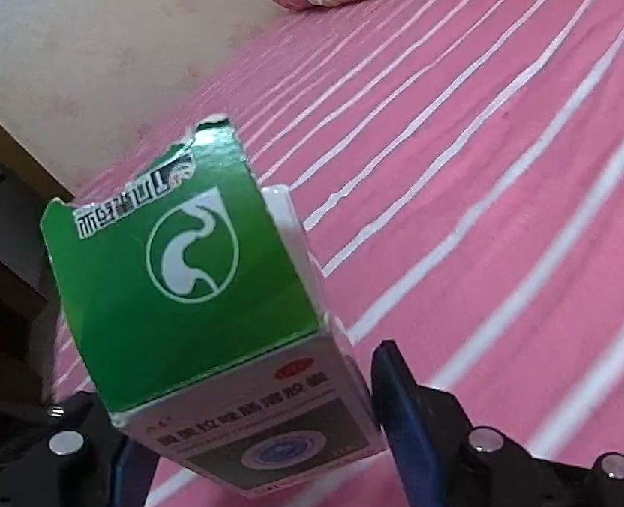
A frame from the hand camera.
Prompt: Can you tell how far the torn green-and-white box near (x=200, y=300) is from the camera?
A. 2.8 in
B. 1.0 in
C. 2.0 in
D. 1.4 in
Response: A

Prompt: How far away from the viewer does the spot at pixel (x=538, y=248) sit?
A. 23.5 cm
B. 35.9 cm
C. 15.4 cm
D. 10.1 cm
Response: A

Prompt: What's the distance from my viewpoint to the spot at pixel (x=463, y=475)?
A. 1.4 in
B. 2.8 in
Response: B

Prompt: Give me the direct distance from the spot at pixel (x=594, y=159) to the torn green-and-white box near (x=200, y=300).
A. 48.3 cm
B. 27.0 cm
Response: B

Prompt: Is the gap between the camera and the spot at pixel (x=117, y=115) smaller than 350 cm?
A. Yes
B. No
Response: A

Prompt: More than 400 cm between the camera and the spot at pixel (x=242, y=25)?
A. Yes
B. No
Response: B

